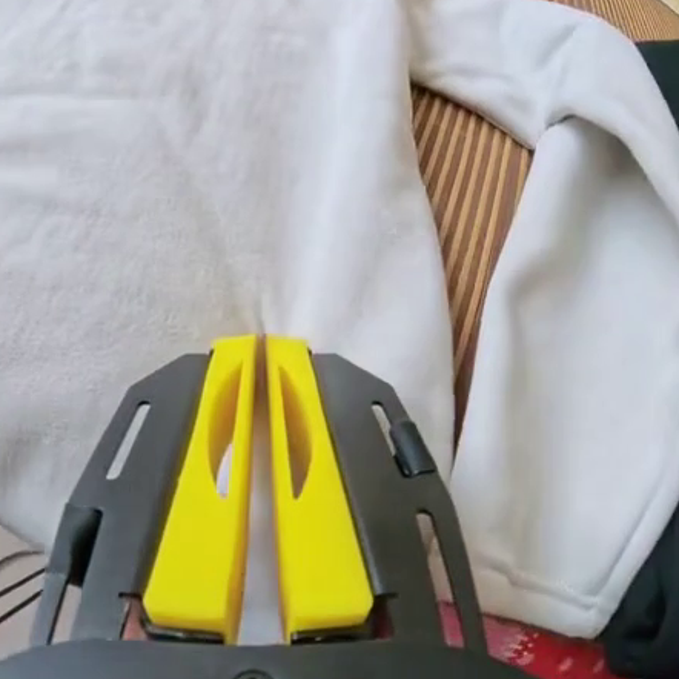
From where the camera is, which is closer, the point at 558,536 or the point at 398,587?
the point at 398,587

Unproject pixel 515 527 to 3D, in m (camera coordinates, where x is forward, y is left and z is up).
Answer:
(0.186, -0.086, -0.086)

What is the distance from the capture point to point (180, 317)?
19.2 centimetres

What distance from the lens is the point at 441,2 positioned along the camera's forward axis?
13.10 inches

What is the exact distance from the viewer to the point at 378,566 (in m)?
0.067

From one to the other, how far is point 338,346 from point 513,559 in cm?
13.2

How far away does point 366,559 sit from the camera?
6.8 centimetres

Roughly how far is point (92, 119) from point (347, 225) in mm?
167

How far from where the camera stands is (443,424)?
0.630 ft

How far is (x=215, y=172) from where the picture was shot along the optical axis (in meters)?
0.220

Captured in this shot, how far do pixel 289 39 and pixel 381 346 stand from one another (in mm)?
233

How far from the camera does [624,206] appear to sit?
22.0 cm

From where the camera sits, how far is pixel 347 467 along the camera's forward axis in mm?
85

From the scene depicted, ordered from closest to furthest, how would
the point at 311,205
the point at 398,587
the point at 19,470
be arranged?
the point at 398,587 → the point at 19,470 → the point at 311,205

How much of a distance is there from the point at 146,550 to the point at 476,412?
0.159 meters

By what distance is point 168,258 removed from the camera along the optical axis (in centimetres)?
19.9

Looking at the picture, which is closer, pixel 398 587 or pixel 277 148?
pixel 398 587

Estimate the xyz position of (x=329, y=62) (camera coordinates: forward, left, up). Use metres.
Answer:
(0.266, 0.000, 0.191)

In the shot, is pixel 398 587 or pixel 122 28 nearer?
pixel 398 587

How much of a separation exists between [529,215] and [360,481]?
18.8cm

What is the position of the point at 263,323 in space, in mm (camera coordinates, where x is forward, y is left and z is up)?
(204, 36, 8)

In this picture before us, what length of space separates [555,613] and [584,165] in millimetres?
229

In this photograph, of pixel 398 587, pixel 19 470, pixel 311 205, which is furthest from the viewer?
pixel 311 205
